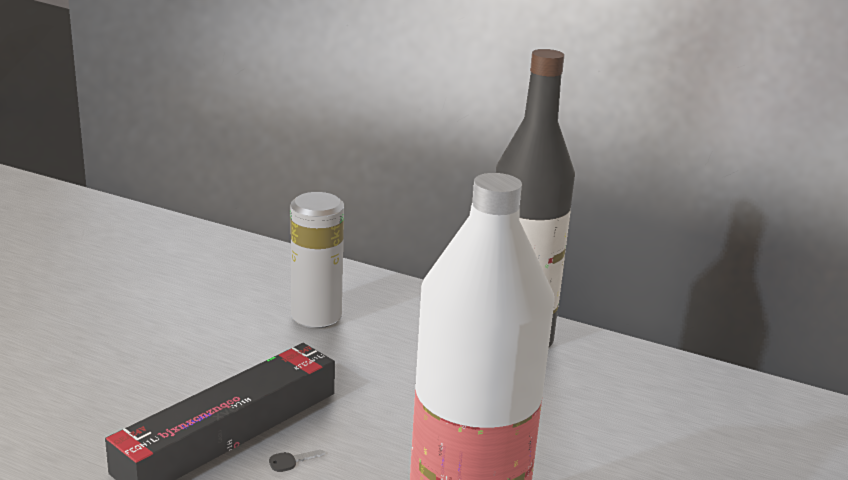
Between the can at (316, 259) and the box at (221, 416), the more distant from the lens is the can.
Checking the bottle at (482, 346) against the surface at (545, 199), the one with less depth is the bottle at (482, 346).
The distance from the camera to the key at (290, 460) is 89 cm.
